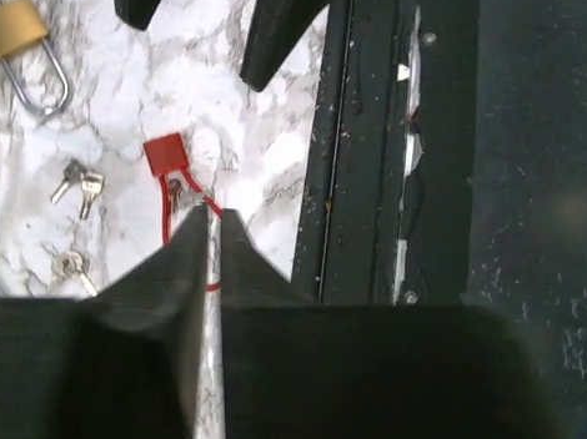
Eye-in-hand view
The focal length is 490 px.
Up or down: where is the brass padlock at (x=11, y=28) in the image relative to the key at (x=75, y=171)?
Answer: up
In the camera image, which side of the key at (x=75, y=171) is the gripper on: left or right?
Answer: right
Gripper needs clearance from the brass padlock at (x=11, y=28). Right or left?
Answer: right
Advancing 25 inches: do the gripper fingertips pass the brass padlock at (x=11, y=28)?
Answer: yes
